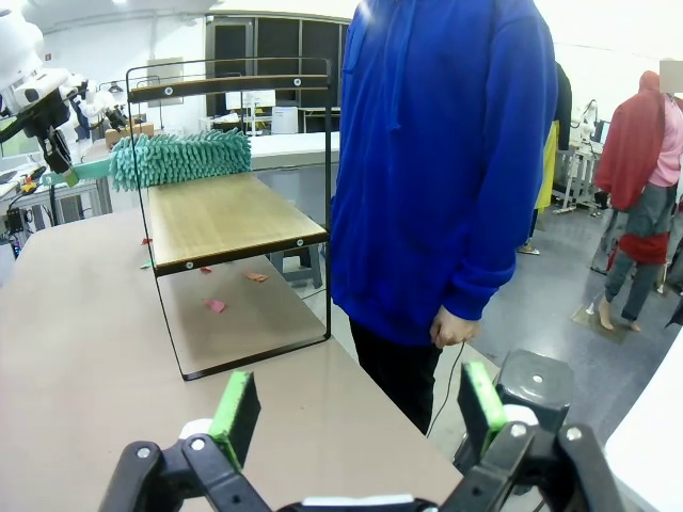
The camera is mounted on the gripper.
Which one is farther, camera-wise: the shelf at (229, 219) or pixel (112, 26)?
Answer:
Probably pixel (112, 26).
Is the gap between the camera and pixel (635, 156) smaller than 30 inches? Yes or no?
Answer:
no
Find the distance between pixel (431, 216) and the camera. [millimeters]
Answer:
Roughly 571 millimeters.
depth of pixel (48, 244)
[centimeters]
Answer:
Roughly 80 centimeters from the viewpoint.
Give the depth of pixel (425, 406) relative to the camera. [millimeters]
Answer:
Maybe 831 millimeters.
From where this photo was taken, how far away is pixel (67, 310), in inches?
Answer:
Roughly 22 inches.
